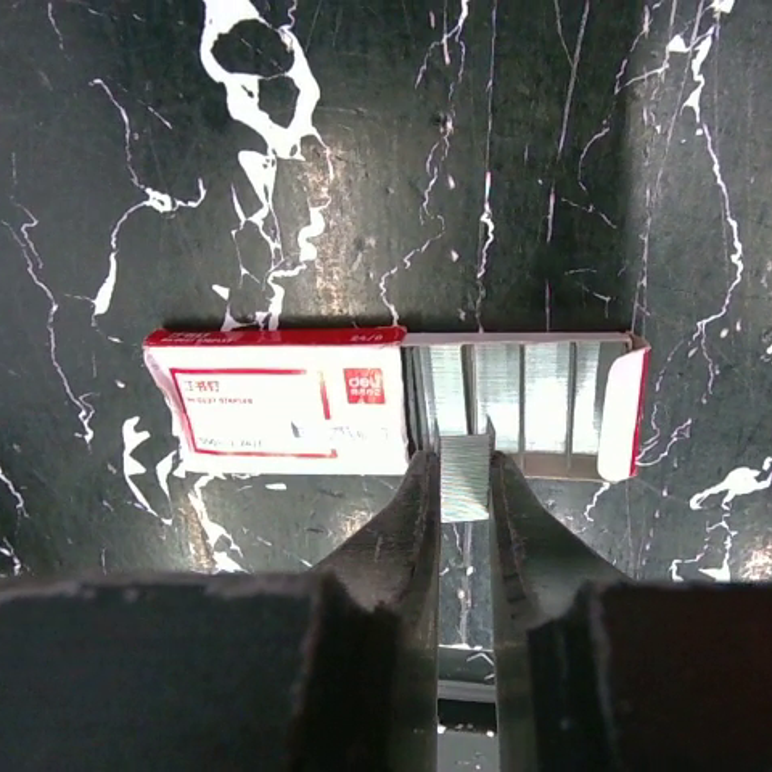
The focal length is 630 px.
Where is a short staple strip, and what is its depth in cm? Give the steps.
Location: (465, 491)
Endpoints: (465, 436), (467, 522)
Span in the image = sqrt((467 - 465)^2 + (522 - 436)^2) = 86 px
Physical span ≈ 2.1 cm
Depth = focal length * physical span / span in the image = 630 * 2.1 / 86 = 15.4 cm
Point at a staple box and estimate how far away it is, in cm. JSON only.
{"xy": [279, 402], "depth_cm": 16.4}
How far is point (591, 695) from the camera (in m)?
0.04
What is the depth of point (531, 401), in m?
0.17
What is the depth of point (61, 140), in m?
0.15
